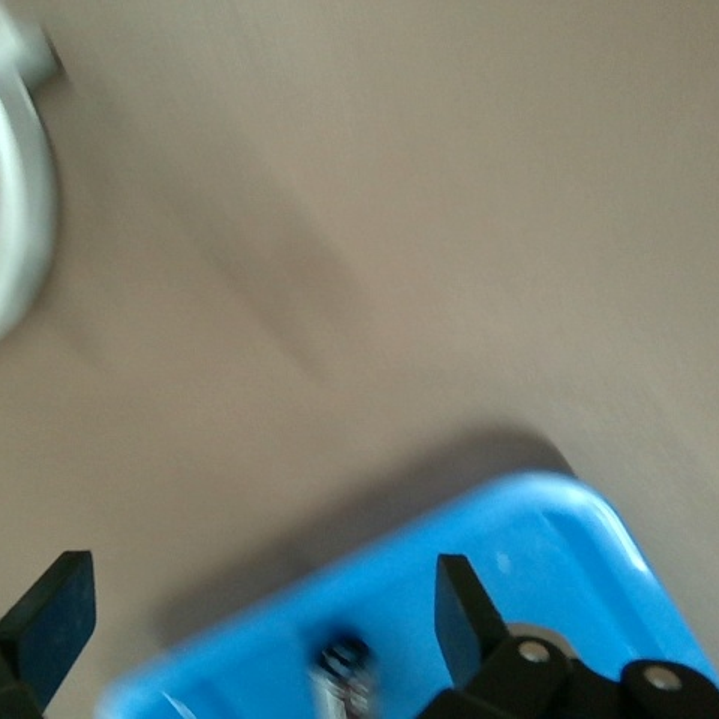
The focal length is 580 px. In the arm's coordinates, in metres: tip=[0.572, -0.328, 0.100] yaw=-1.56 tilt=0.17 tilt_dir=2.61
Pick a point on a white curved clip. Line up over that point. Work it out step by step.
White curved clip: pixel (5, 53)
Spot straight below the gripper: (298, 448)
Gap right in the picture ≈ -0.101 m
Gap up in the picture ≈ 0.163 m
Picture right, in the arm's axes = (cos(yaw), sin(yaw)) = (cos(-1.56), sin(-1.56)) = (0.011, -1.000)
Picture up, in the arm's axes = (-sin(yaw), cos(yaw)) = (1.000, 0.011)
Move = gap right · picture right + gap up · picture up = -0.101 · (0.011, -1.000) + 0.163 · (1.000, 0.011) = (0.162, 0.103) m
Target = tip + move = (0.572, -0.328) + (0.162, 0.103) = (0.734, -0.225) m
Distance to move = √(0.162² + 0.103²) = 0.192 m
Lined up before the move (within 0.02 m)? 0.192 ≥ 0.02, so no
